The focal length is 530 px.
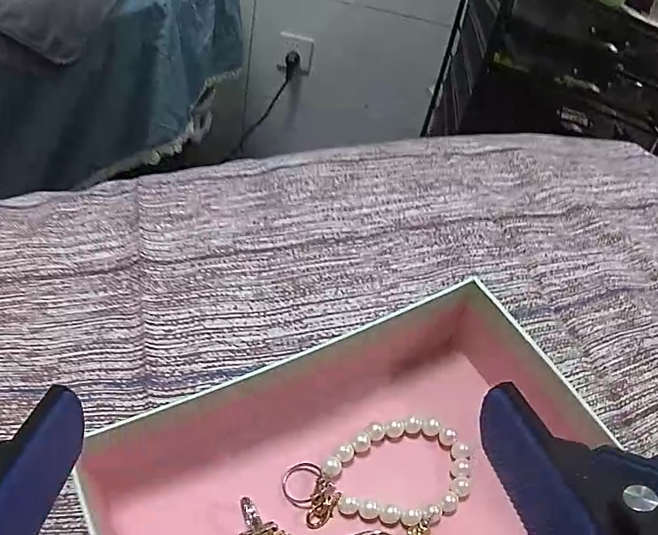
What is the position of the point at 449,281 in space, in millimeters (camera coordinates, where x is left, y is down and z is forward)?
(-72, 9, 308)

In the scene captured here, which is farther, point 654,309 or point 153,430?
point 654,309

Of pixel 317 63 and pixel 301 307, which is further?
pixel 317 63

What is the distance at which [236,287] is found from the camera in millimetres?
295

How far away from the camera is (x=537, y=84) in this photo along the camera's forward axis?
28.56 inches

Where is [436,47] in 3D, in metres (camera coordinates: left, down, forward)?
(-0.271, -0.529, 1.189)

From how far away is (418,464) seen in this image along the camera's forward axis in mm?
232

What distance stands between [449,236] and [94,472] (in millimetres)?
249

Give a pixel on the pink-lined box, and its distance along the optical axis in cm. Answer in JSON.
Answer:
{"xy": [529, 364], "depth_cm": 22.8}

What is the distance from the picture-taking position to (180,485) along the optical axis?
0.212m

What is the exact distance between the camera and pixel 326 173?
0.375m

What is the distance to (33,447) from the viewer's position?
0.283 feet

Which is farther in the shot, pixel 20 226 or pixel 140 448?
pixel 20 226

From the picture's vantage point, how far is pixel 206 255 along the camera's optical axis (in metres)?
0.310

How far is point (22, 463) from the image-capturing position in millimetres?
81

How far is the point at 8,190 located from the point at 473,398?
0.755 m

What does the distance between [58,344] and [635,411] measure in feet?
1.049

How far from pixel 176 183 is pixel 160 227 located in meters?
0.049
